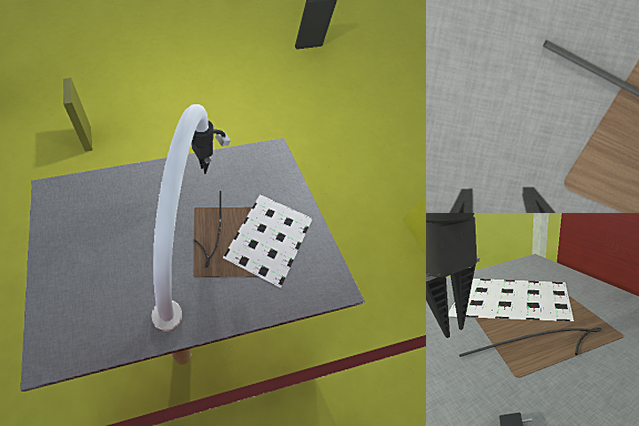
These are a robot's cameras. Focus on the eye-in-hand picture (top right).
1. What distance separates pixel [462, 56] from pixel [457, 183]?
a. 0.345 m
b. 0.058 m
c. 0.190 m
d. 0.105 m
d
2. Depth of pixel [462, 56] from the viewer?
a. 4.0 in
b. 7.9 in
b
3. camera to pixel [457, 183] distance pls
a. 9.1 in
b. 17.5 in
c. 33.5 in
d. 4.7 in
a
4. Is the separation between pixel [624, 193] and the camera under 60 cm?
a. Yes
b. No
a
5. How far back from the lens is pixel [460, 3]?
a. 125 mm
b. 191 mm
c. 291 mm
b
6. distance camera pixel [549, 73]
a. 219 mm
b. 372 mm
a
